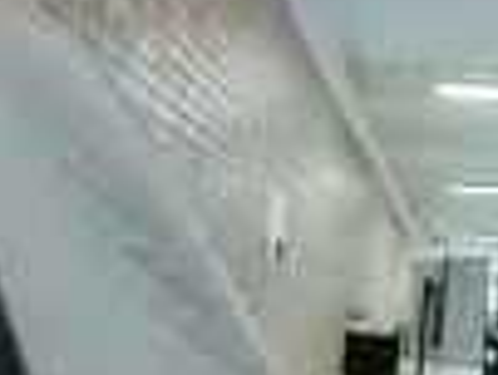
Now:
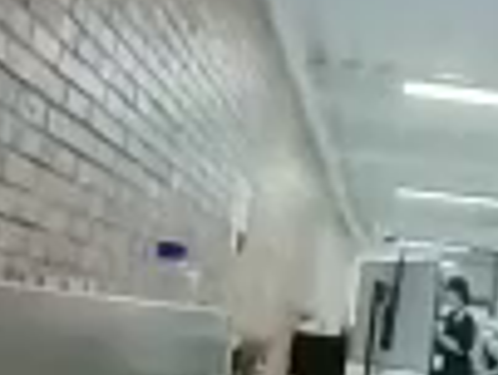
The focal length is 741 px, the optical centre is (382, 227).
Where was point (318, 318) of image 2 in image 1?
[371, 317]
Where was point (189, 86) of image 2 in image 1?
[211, 111]
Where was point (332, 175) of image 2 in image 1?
[383, 175]
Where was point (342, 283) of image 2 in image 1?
[395, 281]
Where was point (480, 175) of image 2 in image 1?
out of view
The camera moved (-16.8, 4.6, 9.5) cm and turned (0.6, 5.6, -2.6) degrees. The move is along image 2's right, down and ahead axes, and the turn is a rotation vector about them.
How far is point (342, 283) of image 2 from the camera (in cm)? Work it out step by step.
In image 1: (395, 281)
Lens distortion: small
With the camera's turn undone = (395, 281) rotated by (-0.6, -5.6, 2.6) degrees = (320, 288)
Parallax in x = 320 - 342 = -22 px
Pixels from centre = 320 - 382 = -62 px
Depth = (focal length · move right - pixels from centre · move ahead) / parallax = (741 · (-16.8) - (-62) · 9.5) / (-22) = (-12448.8 - (-589)) / (-22) = -11859.8 / (-22) = 539.1 cm
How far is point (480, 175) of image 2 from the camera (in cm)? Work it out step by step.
In image 1: out of view, so can't triangulate
Depth ≈ 515.7 cm
